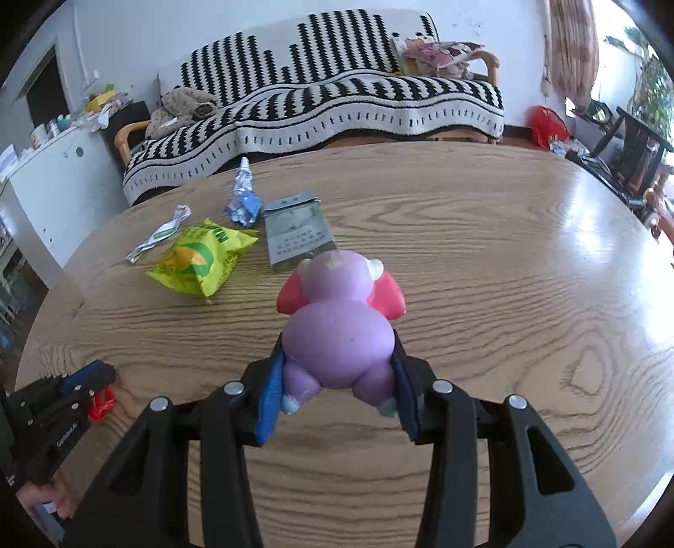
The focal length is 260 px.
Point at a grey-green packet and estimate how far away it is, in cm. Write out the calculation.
Location: (297, 235)
Opposite edges: (266, 240), (325, 219)
Apparent size = sqrt((325 - 266)^2 + (240 - 219)^2) = 63 px
Real size: about 5.7 cm
Distance from the camera = focal length * real size / apparent size = 260 * 5.7 / 63 = 23.5 cm
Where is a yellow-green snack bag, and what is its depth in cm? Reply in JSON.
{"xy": [202, 261], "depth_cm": 18.2}
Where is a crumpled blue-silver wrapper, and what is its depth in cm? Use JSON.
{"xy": [244, 202], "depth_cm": 24.2}
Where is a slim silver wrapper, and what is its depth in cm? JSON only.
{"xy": [162, 232], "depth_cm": 28.8}
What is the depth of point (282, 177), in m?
0.339
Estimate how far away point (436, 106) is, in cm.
74.4
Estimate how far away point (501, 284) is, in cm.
17.1
